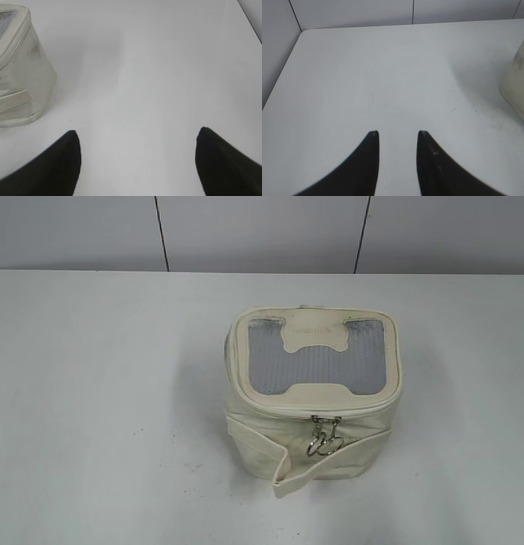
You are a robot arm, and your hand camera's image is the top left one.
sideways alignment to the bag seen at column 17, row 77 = Left by 16.1 cm.
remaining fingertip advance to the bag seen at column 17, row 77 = 19.5 cm.
